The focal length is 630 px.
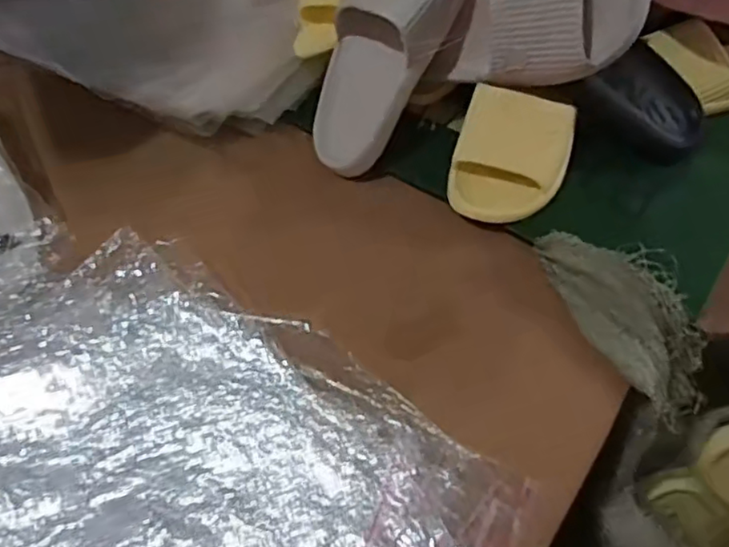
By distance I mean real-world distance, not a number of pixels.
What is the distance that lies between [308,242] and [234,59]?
0.255m

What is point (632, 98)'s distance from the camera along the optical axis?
0.617m

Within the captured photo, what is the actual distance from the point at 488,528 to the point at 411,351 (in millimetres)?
206

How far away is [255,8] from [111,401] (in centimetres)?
50.6

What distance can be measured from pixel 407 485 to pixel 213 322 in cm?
20.8

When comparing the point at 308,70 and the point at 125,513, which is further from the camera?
the point at 308,70

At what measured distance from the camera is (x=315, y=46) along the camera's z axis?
0.687 metres

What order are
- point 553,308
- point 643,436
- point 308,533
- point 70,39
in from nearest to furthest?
1. point 308,533
2. point 643,436
3. point 553,308
4. point 70,39

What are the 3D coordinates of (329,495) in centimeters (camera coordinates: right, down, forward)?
(-2.3, 15.5, 45.6)

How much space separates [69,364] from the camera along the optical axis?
524 millimetres

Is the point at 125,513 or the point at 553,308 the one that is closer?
the point at 125,513

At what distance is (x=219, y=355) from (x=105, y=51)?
1.507 feet

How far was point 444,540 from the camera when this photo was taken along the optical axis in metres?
0.439

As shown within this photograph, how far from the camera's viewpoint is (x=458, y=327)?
61.7cm

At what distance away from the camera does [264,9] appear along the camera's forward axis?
0.760 meters

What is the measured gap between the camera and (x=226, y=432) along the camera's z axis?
491 mm

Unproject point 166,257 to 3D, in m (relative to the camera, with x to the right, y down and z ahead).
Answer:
(-0.175, -0.017, 0.570)

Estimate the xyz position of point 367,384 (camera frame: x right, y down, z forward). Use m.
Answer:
(0.004, 0.087, 0.508)

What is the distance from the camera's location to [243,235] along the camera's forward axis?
60.2cm

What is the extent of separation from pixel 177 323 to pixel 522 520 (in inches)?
12.31

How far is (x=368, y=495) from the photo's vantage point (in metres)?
0.453

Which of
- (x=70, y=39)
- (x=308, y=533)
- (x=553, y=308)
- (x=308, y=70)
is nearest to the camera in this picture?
(x=308, y=533)

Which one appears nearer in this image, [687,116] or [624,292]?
[624,292]
